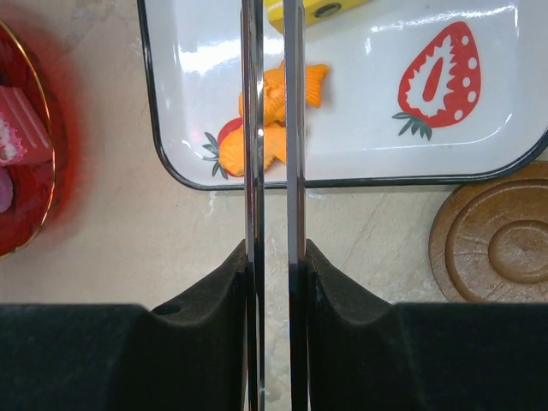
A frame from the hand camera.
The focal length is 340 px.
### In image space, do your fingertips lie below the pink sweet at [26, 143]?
yes

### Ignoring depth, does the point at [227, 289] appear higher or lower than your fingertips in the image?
lower

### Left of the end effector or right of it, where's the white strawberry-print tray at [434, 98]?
right

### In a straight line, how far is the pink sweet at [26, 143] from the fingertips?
27.4 centimetres

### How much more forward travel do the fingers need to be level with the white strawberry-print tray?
10.1 centimetres

